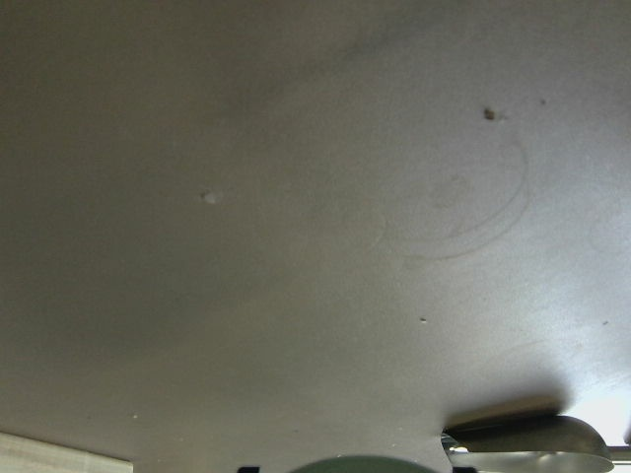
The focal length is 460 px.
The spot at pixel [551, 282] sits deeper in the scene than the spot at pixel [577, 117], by 83 mm.
